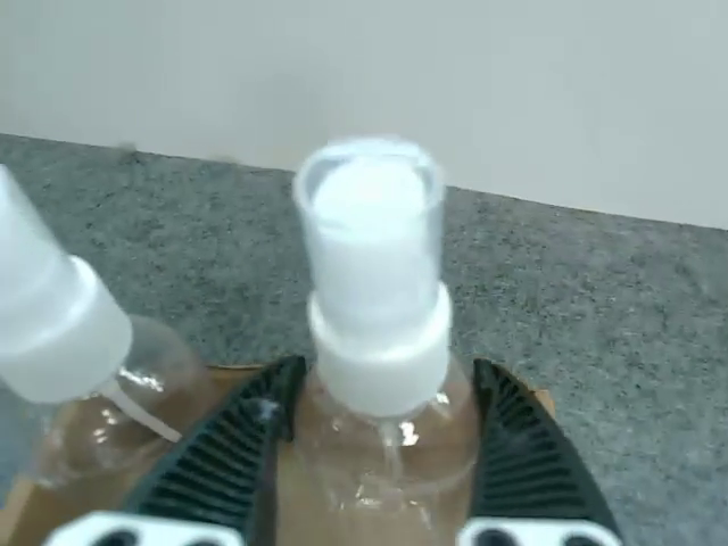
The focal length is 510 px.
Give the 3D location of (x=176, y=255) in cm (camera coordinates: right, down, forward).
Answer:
(-10.0, -0.9, 25.8)

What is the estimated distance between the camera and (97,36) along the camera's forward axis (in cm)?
26.5

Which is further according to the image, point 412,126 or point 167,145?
point 167,145

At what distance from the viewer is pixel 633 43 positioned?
0.698 feet

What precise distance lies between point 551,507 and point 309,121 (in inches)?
9.30

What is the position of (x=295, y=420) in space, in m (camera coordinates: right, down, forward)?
(-0.017, 0.031, 0.110)

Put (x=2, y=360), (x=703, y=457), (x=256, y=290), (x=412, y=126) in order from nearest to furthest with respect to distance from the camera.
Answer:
(x=2, y=360) < (x=703, y=457) < (x=256, y=290) < (x=412, y=126)

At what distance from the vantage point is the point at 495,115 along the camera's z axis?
24.9 centimetres

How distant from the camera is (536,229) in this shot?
26.4 cm

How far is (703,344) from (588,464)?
82 mm

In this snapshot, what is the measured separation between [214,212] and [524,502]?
0.236 metres

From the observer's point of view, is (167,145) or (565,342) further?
(167,145)

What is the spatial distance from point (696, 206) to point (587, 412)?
13.4cm

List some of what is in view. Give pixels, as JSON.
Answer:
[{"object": "capped bottle", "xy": [375, 263]}]

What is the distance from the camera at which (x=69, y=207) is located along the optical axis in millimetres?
281

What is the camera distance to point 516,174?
0.888ft

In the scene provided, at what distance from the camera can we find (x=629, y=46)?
213mm

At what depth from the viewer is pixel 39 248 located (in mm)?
79
